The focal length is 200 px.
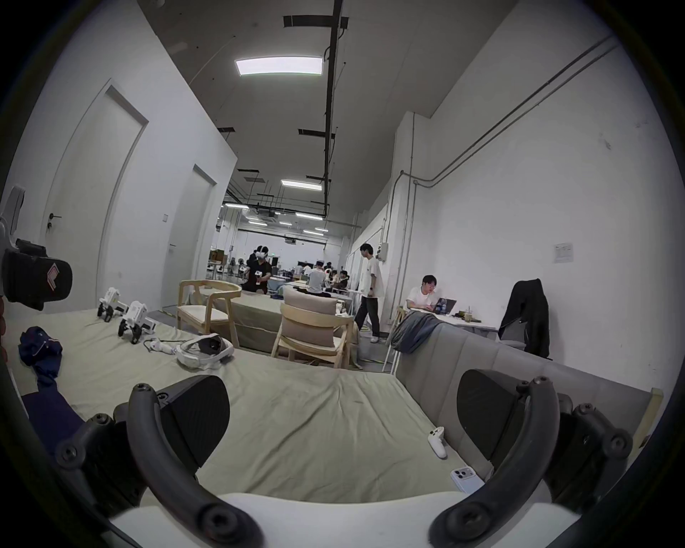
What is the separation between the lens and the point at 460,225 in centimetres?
265.9

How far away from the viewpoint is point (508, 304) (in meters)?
1.371

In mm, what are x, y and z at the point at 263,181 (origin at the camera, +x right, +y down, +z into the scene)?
(-3729, -4438, 8505)

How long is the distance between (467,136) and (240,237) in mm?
7974

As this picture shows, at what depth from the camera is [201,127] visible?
204.8 cm

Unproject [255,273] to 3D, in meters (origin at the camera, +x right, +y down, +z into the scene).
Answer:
(-1.532, -0.030, 3.354)

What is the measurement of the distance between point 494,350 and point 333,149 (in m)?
7.156

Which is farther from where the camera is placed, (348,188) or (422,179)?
(348,188)

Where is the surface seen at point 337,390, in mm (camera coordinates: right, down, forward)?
(-22, 507, 797)

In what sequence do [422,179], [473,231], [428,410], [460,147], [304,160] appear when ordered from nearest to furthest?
[428,410]
[473,231]
[460,147]
[422,179]
[304,160]

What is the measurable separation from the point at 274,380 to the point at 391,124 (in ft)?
19.990

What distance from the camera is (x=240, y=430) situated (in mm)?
417

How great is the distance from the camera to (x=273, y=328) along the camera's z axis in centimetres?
199.6

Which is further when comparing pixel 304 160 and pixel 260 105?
pixel 304 160

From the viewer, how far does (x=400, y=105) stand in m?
3.693

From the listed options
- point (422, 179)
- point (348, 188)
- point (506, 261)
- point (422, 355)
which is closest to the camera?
point (422, 355)

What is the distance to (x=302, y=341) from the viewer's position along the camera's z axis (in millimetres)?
1433

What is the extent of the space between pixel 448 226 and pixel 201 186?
4.260m

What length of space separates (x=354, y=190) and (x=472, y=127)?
6.501 metres

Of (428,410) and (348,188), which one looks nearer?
(428,410)

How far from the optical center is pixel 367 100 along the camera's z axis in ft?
12.256

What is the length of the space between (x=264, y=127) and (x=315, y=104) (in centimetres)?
208.6

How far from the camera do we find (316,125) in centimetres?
493.5
